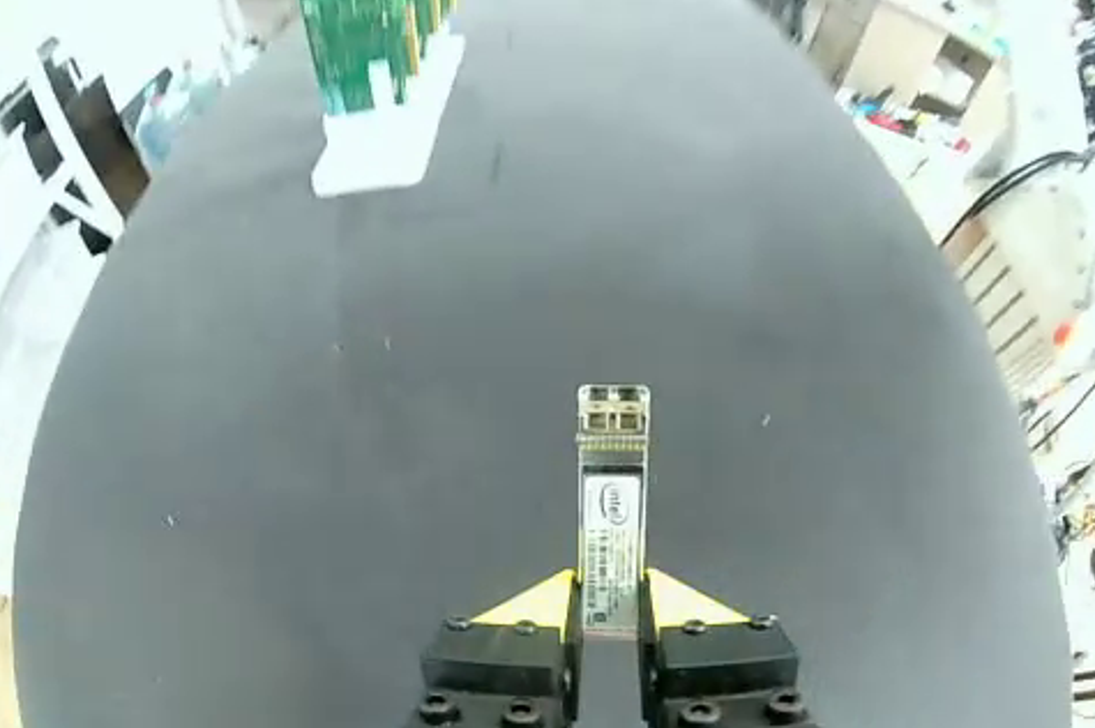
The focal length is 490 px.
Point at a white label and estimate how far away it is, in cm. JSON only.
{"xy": [609, 496], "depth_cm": 10.9}
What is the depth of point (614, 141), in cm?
30.3
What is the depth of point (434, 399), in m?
0.20
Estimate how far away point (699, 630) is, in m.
0.08
